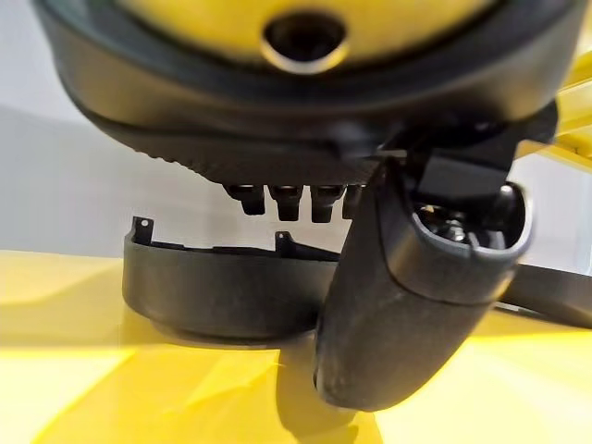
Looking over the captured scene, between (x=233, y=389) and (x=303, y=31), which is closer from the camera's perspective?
(x=303, y=31)

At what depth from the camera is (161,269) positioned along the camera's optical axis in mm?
134

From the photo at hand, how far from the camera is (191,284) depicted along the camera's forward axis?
0.133m

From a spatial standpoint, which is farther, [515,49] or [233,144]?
[233,144]

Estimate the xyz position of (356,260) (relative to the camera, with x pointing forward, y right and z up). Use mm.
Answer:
(69, 12, -7)

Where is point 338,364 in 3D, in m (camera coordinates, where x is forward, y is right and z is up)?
(0.080, 0.008, -0.038)

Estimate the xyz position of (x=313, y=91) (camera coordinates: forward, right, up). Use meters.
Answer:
(0.049, 0.001, 0.025)

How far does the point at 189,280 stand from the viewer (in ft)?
0.435

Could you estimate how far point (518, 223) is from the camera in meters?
0.057

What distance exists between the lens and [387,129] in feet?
0.186

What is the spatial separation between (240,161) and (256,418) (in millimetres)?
97

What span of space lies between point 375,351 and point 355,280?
19mm

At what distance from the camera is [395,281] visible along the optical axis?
0.199ft

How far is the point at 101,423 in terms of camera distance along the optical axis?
9.9 cm

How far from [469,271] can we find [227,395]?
11.1 cm

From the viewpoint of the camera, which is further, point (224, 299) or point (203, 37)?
point (224, 299)

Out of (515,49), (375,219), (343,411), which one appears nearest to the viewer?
(515,49)

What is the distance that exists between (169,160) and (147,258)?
80 mm

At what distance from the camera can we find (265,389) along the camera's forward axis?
0.122 metres

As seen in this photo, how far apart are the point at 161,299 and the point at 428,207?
129 mm

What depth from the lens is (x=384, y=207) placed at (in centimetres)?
6.2

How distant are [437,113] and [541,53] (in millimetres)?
16

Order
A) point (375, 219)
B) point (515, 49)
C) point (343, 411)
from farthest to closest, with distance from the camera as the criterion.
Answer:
point (343, 411) > point (375, 219) > point (515, 49)
